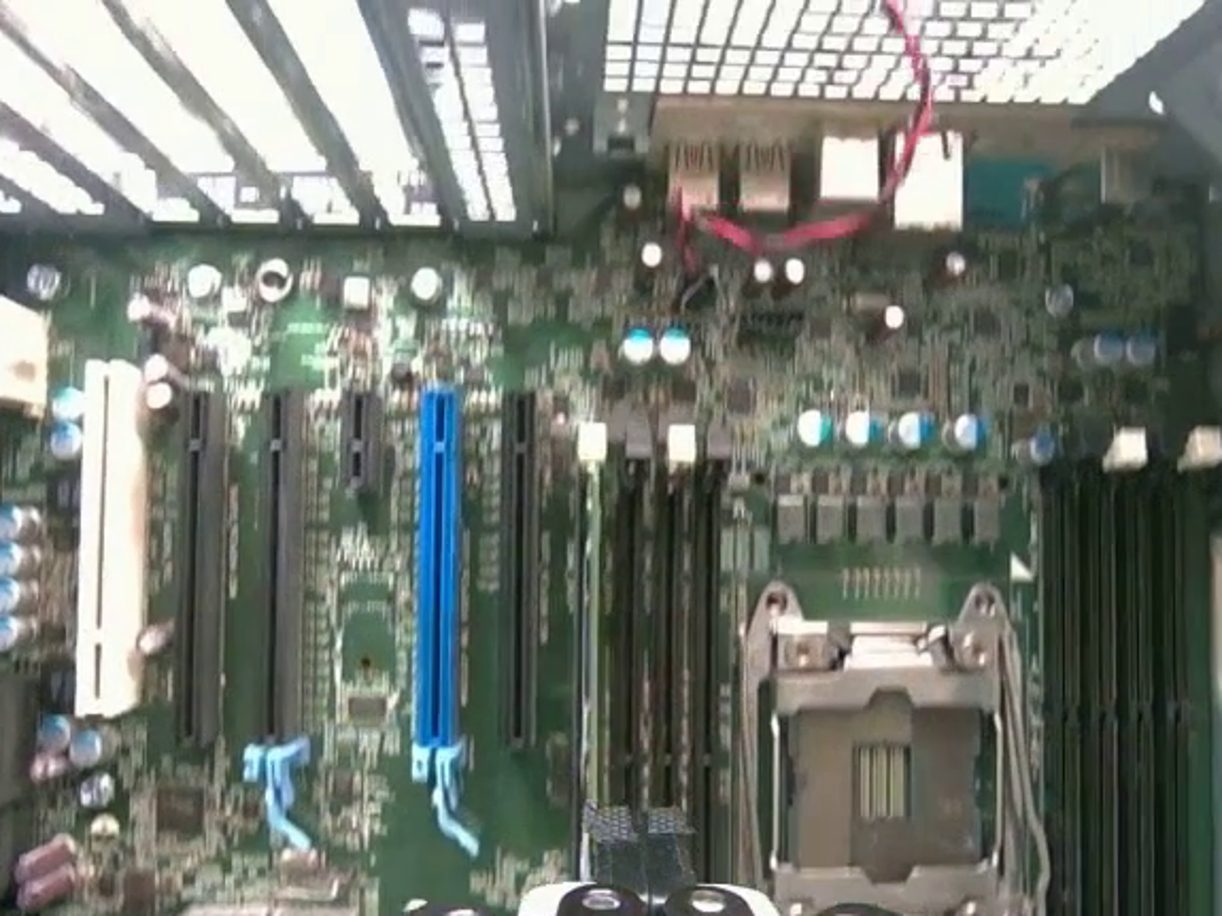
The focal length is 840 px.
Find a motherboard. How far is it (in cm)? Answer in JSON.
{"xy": [466, 568], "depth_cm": 21.9}
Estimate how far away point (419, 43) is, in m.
0.14
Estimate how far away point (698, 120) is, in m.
0.20
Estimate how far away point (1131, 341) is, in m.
0.22
